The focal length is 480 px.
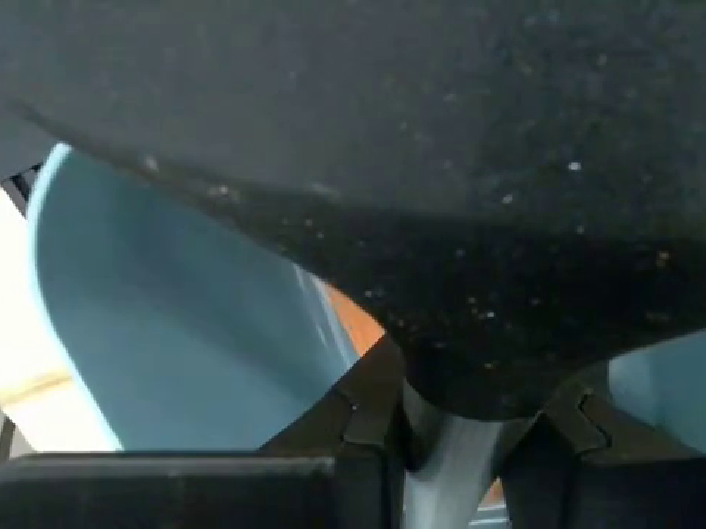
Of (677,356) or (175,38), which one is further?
(677,356)

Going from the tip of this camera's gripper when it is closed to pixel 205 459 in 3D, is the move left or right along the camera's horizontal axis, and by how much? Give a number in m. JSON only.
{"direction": "left", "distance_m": 0.032}

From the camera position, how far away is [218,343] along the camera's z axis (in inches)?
7.18

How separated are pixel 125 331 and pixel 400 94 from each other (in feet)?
0.43

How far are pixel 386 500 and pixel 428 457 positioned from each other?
14mm

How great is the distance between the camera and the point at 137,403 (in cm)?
14.5

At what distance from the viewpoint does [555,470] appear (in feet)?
0.19

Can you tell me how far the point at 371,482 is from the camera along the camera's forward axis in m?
0.05

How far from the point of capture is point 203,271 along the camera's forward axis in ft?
0.58

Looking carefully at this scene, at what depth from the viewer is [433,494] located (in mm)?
79

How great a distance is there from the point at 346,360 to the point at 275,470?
22.0 centimetres

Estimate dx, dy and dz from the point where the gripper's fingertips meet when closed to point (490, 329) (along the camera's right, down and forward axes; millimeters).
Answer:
(-6, -13, -57)

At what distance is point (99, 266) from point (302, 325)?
11.4cm

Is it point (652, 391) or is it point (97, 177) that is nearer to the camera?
point (97, 177)

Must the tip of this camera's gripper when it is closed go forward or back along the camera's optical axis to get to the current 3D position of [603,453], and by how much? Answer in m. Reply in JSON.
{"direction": "back", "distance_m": 0.056}

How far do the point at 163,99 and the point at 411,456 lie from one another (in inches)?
2.45

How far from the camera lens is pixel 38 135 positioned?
0.708 ft

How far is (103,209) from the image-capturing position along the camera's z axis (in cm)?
12.8

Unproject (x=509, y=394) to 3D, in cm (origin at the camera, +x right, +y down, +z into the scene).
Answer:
(2.0, 1.6, 5.8)

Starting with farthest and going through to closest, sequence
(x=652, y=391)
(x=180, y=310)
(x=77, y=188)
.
(x=652, y=391), (x=180, y=310), (x=77, y=188)

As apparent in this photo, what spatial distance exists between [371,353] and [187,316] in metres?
0.10

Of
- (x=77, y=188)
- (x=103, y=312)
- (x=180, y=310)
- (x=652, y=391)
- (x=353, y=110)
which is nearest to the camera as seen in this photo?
(x=353, y=110)

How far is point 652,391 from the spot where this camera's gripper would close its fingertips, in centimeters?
14.8

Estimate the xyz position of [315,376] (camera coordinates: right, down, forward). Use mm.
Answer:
(-18, 56, 241)

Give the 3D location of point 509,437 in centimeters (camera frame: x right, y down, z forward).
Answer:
(2.2, 2.5, 6.6)

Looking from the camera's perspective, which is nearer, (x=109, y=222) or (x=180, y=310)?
(x=109, y=222)

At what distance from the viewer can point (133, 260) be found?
14.6 cm
